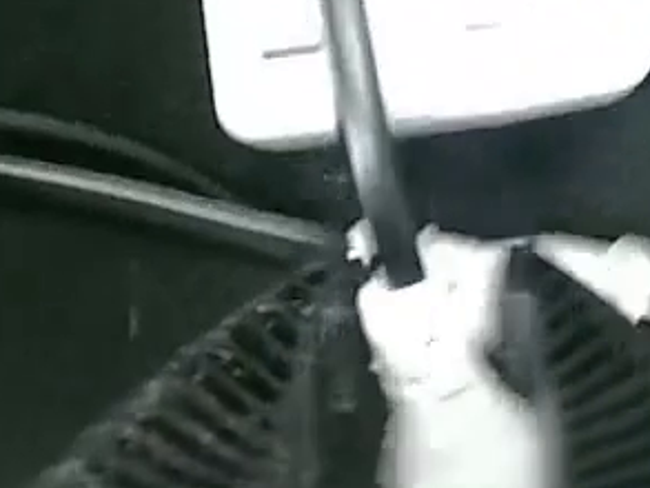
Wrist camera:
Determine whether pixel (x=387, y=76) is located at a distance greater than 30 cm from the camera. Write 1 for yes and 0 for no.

0

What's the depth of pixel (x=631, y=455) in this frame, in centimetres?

about 9.2 cm

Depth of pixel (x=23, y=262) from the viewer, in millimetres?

about 145 mm

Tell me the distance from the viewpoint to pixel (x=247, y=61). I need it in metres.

about 0.110 m

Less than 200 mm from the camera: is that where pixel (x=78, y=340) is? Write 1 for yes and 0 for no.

1

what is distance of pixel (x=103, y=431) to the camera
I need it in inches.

about 3.9 in

